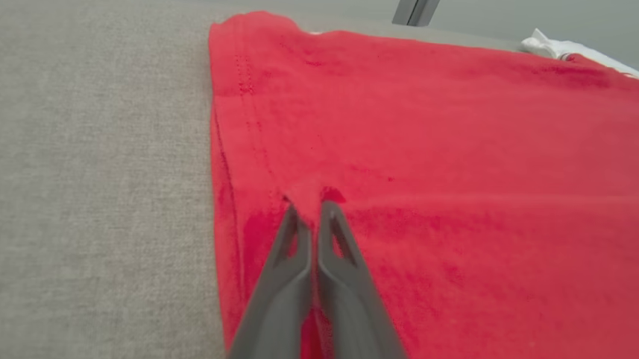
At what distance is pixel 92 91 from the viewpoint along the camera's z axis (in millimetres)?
149

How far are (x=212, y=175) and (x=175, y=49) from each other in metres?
0.09

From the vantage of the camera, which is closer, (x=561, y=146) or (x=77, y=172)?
(x=77, y=172)

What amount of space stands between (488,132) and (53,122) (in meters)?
0.19

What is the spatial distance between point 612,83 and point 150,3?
31.1cm

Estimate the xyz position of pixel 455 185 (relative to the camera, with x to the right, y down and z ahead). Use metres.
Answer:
(0.057, 0.003, 0.151)

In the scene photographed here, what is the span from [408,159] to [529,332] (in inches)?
3.02

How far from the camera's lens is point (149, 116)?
0.477 ft

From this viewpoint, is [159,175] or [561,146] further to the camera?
[561,146]

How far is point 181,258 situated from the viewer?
10.7cm

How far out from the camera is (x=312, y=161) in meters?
0.14

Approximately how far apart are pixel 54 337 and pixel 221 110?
9.5 centimetres

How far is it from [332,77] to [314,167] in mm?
66

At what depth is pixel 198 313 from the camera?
0.322 ft

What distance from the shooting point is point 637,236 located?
147 mm

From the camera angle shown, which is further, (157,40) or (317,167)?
(157,40)

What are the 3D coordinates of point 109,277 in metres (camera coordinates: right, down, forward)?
(-0.058, 0.027, 0.100)

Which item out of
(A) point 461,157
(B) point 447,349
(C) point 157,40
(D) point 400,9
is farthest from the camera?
(D) point 400,9

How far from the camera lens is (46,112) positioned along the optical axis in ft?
0.45

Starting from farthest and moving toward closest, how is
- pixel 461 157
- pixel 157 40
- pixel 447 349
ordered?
pixel 157 40, pixel 461 157, pixel 447 349

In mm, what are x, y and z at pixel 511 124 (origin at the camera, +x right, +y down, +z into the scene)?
(101, -29, 192)

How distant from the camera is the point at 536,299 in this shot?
12.1 cm

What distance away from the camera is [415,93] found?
0.19m
